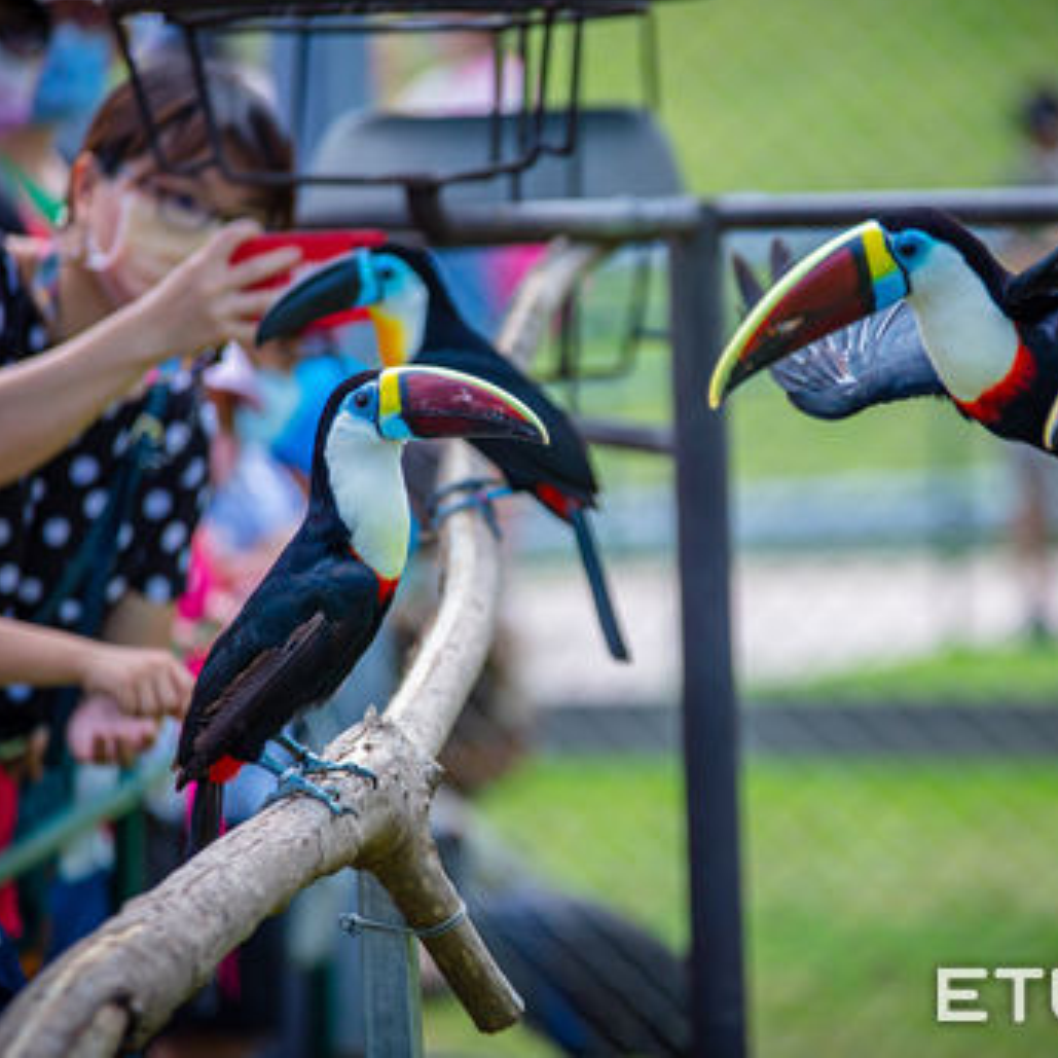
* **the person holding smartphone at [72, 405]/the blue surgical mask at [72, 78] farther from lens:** the blue surgical mask
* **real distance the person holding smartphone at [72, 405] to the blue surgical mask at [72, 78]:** 1.05 m
